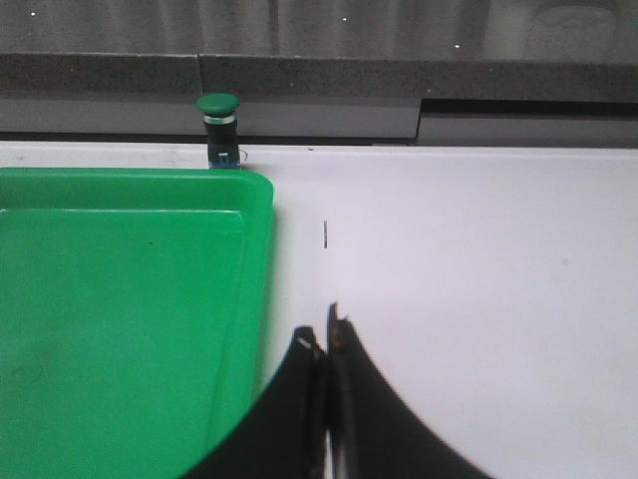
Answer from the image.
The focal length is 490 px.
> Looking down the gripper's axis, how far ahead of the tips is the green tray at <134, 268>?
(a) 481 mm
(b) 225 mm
b
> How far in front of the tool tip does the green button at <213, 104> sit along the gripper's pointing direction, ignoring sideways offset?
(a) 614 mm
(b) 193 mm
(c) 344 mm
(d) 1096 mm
c
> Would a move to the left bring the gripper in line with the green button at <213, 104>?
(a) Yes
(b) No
a
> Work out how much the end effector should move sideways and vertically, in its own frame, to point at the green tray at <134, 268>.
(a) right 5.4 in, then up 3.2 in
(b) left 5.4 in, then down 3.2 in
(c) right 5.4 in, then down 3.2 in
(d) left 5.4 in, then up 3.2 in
b
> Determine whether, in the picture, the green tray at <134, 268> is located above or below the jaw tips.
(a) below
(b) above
b
